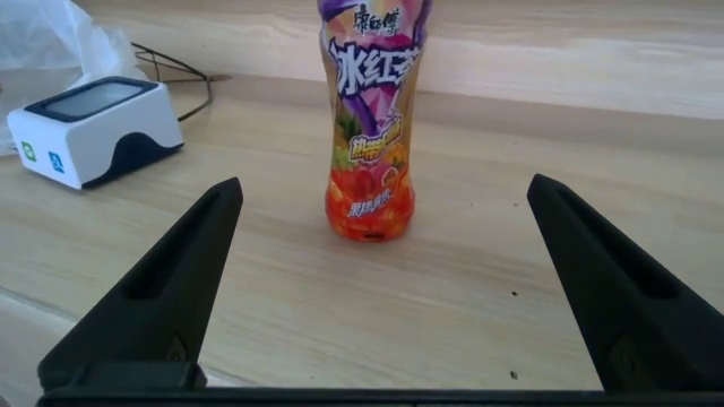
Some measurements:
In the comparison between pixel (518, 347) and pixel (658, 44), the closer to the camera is pixel (518, 347).
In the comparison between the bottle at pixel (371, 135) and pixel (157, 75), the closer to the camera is the bottle at pixel (371, 135).
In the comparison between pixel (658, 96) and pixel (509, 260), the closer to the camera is pixel (509, 260).
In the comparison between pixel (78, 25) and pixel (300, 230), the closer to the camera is pixel (300, 230).
